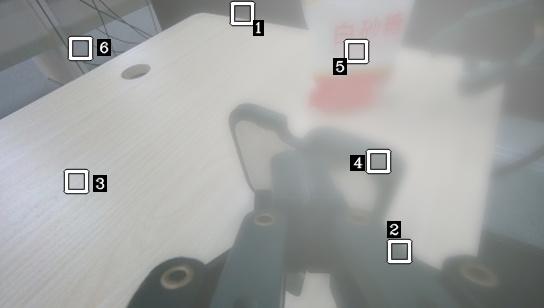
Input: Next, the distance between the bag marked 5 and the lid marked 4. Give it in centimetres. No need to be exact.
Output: I get 20 cm.
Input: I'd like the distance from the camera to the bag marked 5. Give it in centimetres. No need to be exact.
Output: 28 cm from the camera.
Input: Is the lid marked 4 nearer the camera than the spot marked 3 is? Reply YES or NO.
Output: YES
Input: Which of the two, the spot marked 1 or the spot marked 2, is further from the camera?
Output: The spot marked 1, by depth.
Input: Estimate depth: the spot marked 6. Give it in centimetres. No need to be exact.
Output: Close to 136 cm.
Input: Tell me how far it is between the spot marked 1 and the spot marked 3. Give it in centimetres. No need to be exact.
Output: I get 98 cm.
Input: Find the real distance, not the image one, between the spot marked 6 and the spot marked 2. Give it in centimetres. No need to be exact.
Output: That's roughly 172 cm.
